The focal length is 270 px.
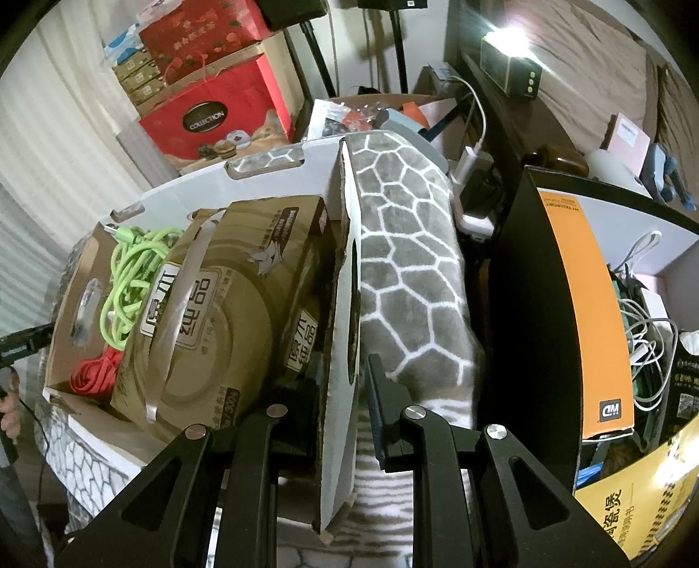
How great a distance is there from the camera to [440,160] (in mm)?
428

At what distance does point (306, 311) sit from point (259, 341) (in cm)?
2.5

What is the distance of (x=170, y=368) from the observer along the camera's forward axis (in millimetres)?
91

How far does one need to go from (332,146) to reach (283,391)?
0.408 ft

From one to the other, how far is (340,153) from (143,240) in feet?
0.488

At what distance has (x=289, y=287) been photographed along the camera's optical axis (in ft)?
0.347

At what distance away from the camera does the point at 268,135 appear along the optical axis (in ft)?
1.725

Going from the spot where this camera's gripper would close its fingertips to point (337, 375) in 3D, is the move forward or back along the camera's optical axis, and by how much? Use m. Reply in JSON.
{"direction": "back", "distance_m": 0.042}

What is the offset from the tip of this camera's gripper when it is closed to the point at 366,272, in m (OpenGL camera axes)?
(0.013, 0.047, -0.036)

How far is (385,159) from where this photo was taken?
0.213 m

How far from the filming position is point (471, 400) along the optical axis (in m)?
0.124

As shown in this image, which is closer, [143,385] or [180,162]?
[143,385]

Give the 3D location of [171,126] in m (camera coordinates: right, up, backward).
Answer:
(-0.404, 0.382, -0.442)

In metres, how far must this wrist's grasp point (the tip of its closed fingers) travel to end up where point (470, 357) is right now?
0.070

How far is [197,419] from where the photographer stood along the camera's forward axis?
8.3 centimetres

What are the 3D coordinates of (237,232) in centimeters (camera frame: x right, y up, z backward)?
(-5.1, 2.7, -11.8)

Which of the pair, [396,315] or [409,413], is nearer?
[409,413]

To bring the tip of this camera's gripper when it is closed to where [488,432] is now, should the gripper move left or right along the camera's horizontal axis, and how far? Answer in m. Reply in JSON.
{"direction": "right", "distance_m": 0.041}

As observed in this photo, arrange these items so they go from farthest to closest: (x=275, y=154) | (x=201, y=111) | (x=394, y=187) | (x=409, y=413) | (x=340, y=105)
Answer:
1. (x=340, y=105)
2. (x=201, y=111)
3. (x=394, y=187)
4. (x=275, y=154)
5. (x=409, y=413)

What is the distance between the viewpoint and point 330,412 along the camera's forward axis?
7.7 centimetres

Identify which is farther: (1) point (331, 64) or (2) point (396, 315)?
(1) point (331, 64)

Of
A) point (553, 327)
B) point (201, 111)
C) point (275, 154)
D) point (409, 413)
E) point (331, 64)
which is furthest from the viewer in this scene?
point (331, 64)

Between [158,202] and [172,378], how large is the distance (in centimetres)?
15.1

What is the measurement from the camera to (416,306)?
14.9cm

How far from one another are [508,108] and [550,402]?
0.400 m

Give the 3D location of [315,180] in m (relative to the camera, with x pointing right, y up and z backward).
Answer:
(-0.017, 0.066, -0.152)

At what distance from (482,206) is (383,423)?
0.377m
